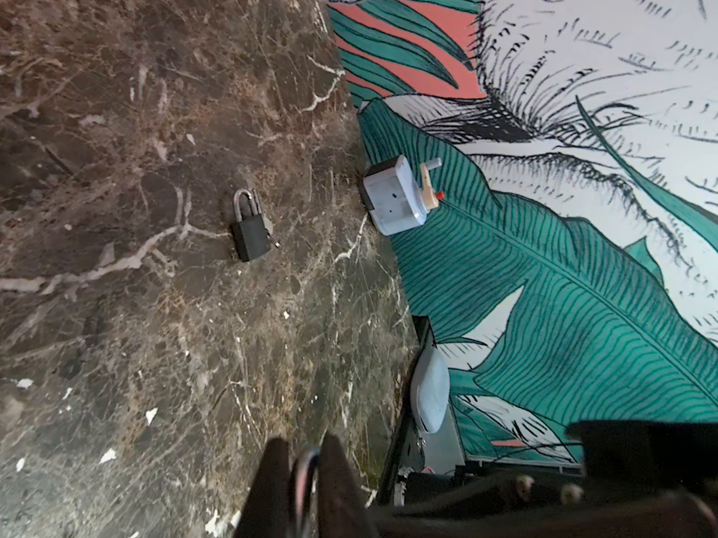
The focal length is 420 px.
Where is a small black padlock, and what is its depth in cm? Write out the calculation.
Location: (250, 234)
Endpoints: (237, 190), (256, 257)
Apparent span = √((256 - 237)² + (257 - 190)²) = 70 px
Physical span ≈ 5.1 cm
Depth = focal length · physical span / apparent span = 420 · 5.1 / 70 = 30.6 cm
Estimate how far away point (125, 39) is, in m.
0.26
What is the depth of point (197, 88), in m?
0.31
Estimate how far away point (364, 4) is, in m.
0.63
